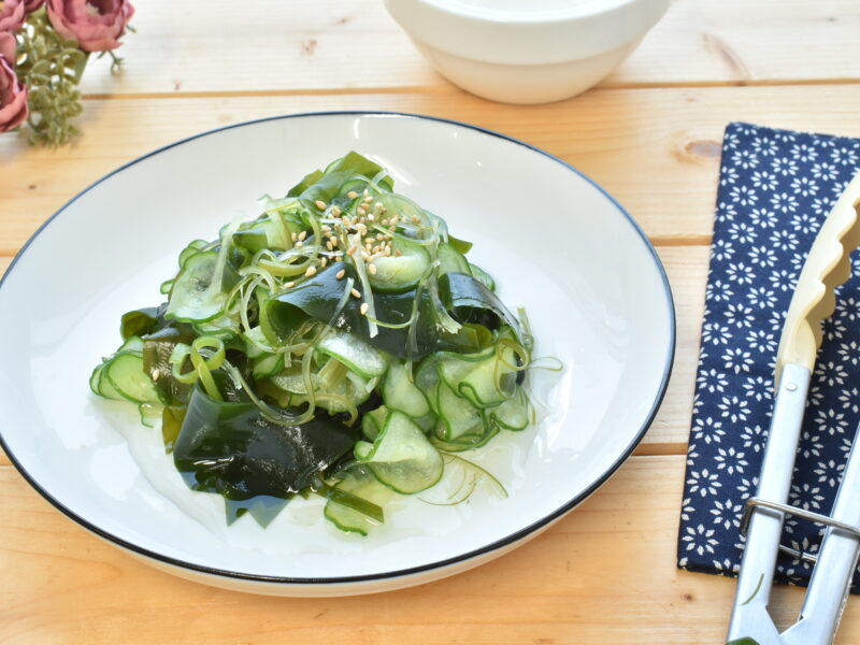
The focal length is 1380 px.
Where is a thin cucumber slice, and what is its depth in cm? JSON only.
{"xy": [402, 456], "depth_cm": 48.9}
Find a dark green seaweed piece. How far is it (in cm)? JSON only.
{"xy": [395, 313], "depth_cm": 50.9}
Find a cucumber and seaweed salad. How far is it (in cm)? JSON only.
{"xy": [326, 353], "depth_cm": 49.9}
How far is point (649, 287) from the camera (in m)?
0.544
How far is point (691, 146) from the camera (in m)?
0.672
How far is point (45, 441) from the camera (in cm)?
51.5
